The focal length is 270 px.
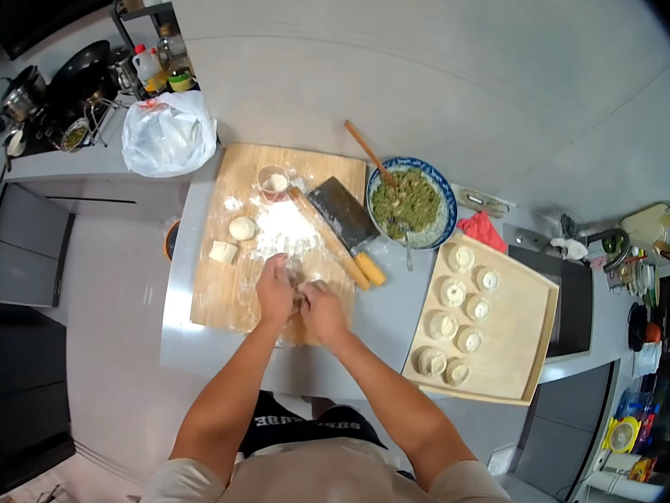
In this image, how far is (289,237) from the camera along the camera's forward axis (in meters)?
0.602

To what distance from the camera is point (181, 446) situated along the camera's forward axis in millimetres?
244

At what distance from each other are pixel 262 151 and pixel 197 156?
170 millimetres

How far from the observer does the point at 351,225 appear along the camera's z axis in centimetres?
61.8

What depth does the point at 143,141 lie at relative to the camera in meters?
0.545

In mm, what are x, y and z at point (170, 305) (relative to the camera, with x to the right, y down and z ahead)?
(-381, 127, 545)

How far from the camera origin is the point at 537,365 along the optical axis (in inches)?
25.59

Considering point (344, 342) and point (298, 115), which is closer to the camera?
point (344, 342)

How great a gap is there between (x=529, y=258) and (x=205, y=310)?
4.369ft

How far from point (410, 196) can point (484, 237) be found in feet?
0.842

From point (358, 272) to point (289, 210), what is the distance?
20.8 centimetres

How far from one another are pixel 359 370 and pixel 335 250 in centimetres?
26.1

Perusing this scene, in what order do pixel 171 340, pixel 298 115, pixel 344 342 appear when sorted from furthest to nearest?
pixel 298 115 → pixel 171 340 → pixel 344 342

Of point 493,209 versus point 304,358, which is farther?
point 493,209

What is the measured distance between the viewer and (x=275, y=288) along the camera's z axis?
1.617ft

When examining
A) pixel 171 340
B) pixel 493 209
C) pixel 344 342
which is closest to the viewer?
pixel 344 342

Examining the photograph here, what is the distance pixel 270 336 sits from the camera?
0.447 meters

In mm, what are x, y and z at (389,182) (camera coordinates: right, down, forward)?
(130, -165, 627)

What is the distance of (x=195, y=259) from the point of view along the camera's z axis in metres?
0.572

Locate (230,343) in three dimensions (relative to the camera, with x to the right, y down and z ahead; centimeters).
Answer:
(-22.8, 20.3, 54.7)

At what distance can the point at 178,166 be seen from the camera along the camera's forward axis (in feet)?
1.683

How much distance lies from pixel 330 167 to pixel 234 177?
23.7 cm
